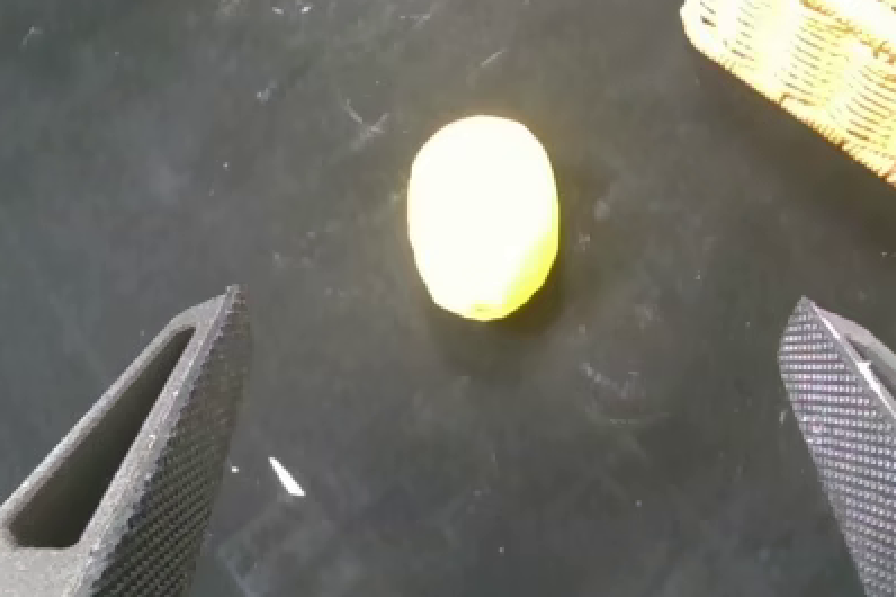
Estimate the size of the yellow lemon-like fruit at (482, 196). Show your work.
True size: about 8.3 cm
Edge pixels: (482, 116), (482, 318)
Apparent size = 318 - 116 = 202 px
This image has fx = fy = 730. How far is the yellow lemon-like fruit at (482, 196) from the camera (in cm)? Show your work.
Depth = focal length * true size / apparent size = 730 * 8.3 / 202 = 30.0 cm
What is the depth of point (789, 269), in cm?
29.7
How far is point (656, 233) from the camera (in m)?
0.312
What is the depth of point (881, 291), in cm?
28.7
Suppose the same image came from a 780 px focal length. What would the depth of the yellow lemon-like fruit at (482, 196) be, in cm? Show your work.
Depth = focal length * true size / apparent size = 780 * 8.3 / 202 = 32.0 cm
